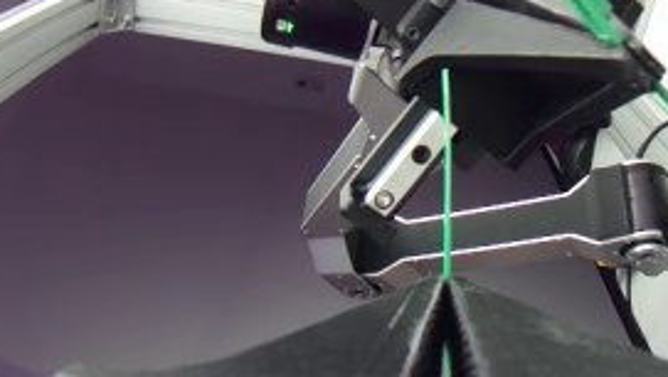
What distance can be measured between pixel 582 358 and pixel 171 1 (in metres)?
0.776

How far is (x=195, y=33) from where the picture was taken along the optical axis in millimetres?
758

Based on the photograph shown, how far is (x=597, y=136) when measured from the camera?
749 mm

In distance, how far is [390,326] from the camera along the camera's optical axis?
0.077 metres

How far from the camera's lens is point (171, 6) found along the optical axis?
73.5 centimetres

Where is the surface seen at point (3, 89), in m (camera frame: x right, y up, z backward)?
(-0.378, 0.098, -0.546)

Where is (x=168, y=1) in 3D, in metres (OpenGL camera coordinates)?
(-0.240, 0.253, -0.733)

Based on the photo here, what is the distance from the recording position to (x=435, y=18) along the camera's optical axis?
185mm

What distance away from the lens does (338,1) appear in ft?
0.841

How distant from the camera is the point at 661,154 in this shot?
55.1 cm

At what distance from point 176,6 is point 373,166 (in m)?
0.639

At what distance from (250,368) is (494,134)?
0.130m

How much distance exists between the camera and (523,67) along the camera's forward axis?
0.398 feet

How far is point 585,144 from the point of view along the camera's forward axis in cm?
78.6

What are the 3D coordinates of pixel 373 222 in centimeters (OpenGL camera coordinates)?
(1.3, -1.2, -19.4)
